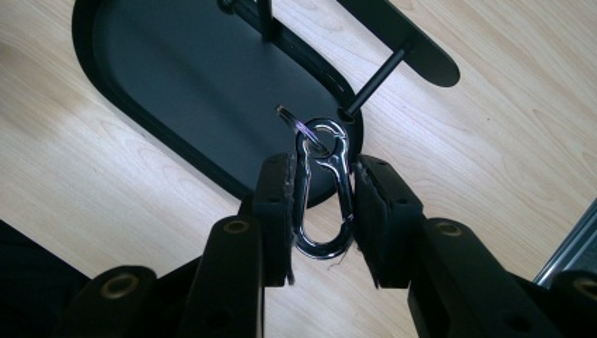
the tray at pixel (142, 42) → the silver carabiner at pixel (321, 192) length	0.235 m
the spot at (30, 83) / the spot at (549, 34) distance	0.540 m
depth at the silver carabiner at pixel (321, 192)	0.321 m
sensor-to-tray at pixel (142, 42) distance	0.304 m
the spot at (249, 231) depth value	0.072 m
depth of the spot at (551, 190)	0.341 m
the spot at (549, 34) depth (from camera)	0.328 m
